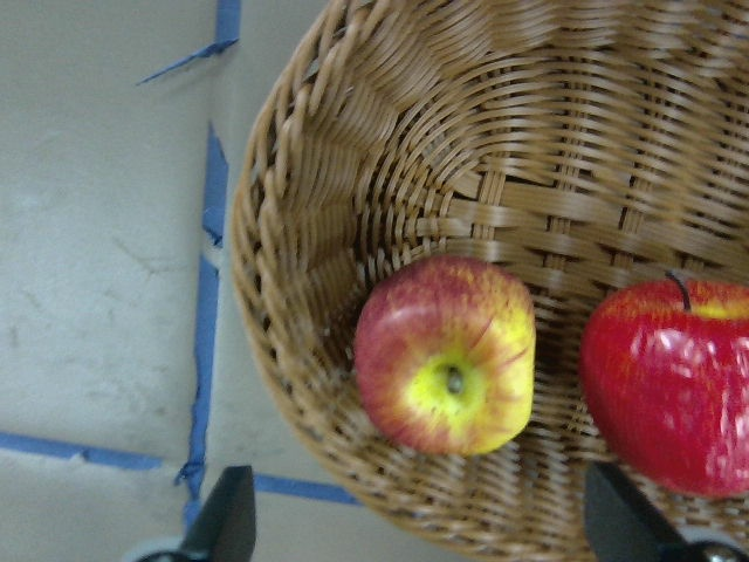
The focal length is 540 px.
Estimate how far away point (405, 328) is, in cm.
18.2
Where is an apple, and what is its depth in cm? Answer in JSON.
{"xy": [446, 328], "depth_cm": 18.0}
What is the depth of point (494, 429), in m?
0.188
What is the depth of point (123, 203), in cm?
24.3
